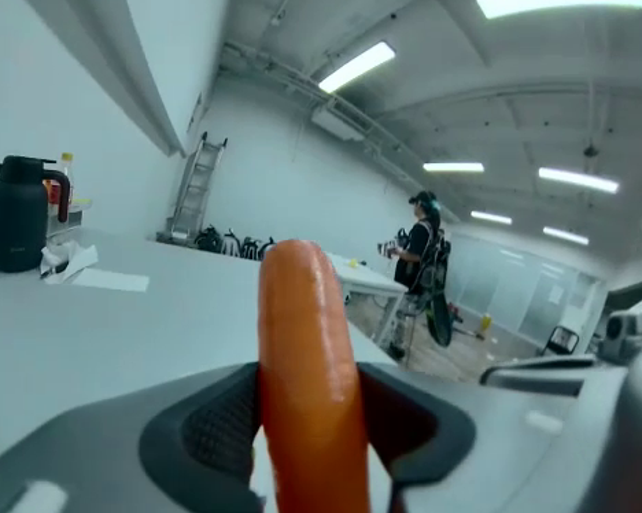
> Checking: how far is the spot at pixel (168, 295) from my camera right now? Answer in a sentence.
From where the picture was taken, the spot at pixel (168, 295) is about 35.4 centimeters away.
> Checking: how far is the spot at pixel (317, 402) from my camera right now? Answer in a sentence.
From where the picture was taken, the spot at pixel (317, 402) is about 6.9 centimeters away.
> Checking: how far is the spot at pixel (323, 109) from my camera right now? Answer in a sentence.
From where the picture was taken, the spot at pixel (323, 109) is about 293.6 centimeters away.
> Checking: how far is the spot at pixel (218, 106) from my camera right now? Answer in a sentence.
From where the picture was taken, the spot at pixel (218, 106) is about 261.0 centimeters away.
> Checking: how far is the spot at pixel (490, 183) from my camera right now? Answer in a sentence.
From where the picture was taken, the spot at pixel (490, 183) is about 435.9 centimeters away.
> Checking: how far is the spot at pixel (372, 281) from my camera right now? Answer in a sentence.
From where the picture was taken, the spot at pixel (372, 281) is about 120.6 centimeters away.
